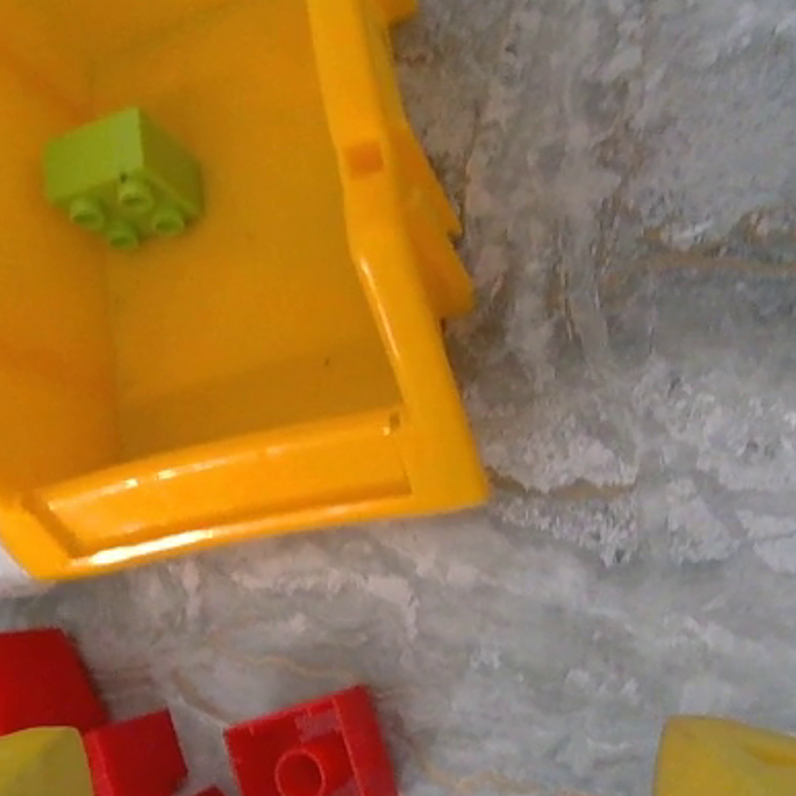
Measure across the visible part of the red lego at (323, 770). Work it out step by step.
Real span ≈ 3.6 cm
Edge pixels: (242, 793), (387, 753)
Span in the image = √((387 − 242)² + (793 − 753)²) = 150 px
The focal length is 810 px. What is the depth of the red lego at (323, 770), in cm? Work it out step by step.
Distance = focal length × real span / span in the image = 810 × 3.6 / 150 = 19.4 cm
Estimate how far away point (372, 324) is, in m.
0.216
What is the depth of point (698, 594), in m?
0.184
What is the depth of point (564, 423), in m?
0.199
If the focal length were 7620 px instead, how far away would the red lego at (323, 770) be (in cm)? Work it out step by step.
Distance = focal length × real span / span in the image = 7620 × 3.6 / 150 = 182.9 cm
